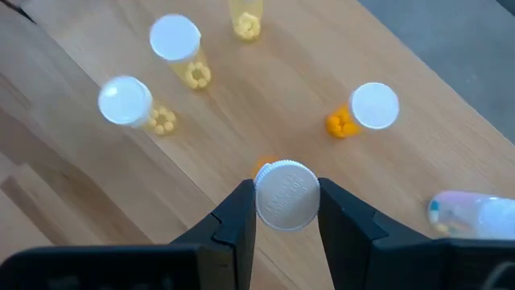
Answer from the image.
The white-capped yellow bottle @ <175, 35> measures two centimetres across.
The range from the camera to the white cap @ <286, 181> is ten centimetres.
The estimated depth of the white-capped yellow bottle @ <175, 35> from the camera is fourteen centimetres.
